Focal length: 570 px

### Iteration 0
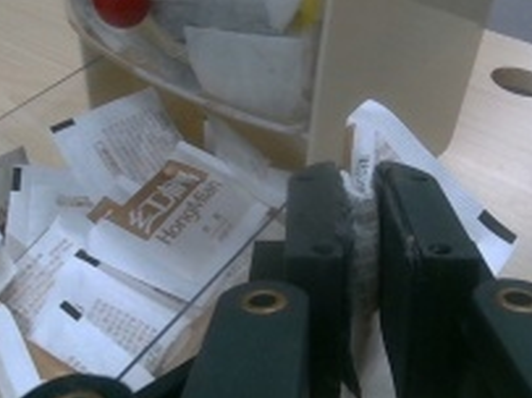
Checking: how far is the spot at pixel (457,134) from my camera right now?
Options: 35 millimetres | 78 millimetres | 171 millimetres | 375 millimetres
375 millimetres
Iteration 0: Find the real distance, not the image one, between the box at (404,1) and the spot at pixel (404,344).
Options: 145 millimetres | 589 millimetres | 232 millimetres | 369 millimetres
145 millimetres

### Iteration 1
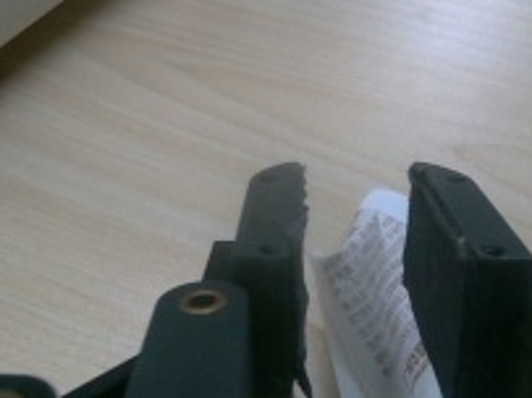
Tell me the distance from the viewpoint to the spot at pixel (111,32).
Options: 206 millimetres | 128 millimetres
206 millimetres
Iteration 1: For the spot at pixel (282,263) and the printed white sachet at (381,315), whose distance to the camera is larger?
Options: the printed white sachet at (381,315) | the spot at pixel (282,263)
the printed white sachet at (381,315)
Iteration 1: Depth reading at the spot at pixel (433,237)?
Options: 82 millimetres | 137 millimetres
82 millimetres
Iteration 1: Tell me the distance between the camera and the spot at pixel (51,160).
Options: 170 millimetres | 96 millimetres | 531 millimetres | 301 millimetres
170 millimetres
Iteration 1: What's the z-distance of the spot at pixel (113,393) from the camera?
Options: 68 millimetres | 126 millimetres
68 millimetres
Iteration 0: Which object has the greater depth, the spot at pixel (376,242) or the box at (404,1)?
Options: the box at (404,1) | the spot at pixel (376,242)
the box at (404,1)
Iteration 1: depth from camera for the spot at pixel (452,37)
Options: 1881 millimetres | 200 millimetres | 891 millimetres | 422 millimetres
200 millimetres
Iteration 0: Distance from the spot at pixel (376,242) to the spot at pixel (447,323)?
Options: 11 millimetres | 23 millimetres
23 millimetres
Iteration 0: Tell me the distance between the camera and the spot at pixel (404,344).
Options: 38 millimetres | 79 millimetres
79 millimetres
